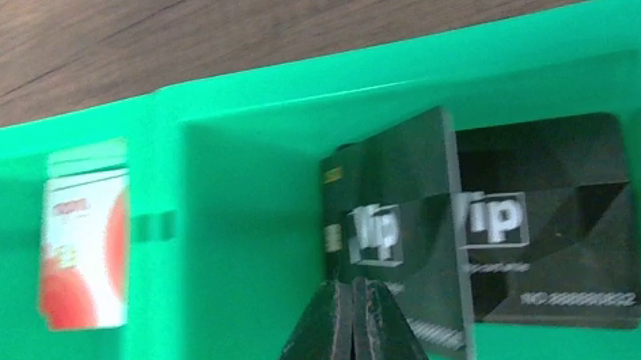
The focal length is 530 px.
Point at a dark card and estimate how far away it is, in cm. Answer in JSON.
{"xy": [553, 238], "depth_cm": 14.6}
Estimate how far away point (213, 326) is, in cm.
13.1
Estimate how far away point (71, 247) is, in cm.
20.7
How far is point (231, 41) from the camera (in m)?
0.232
